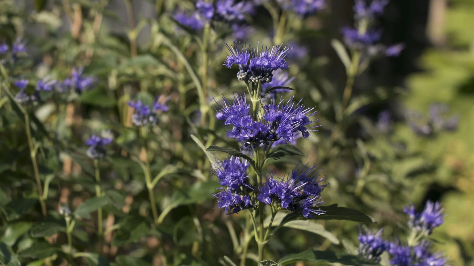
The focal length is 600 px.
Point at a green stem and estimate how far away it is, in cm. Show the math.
Pixel: (34, 163)
Edges: (25, 110), (45, 216)
Apparent size = √((45 - 25)² + (216 - 110)²) = 108 px
True size ≈ 7.4 cm
Distance from the camera = focal length × true size / apparent size = 600 × 7.4 / 108 = 41.1 cm
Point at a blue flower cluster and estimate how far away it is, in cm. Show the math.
Pixel: (266, 122)
Edges: (216, 116), (316, 126)
Apparent size = √((316 - 216)² + (126 - 116)²) = 100 px
True size ≈ 5.2 cm
Distance from the camera = focal length × true size / apparent size = 600 × 5.2 / 100 = 31.2 cm
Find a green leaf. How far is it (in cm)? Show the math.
Pixel: (343, 214)
Edges: (316, 208), (376, 221)
Apparent size = √((376 - 316)² + (221 - 208)²) = 61 px
True size ≈ 3.3 cm
Distance from the camera = focal length × true size / apparent size = 600 × 3.3 / 61 = 32.5 cm
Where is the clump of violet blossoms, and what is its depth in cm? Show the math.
Pixel: (148, 111)
Edges: (132, 118), (169, 98)
Apparent size = √((169 - 132)² + (118 - 98)²) = 42 px
True size ≈ 2.8 cm
Distance from the camera = focal length × true size / apparent size = 600 × 2.8 / 42 = 40.0 cm
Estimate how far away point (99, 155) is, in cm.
41.5
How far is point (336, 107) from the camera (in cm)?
54.0
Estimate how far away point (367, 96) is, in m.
0.530
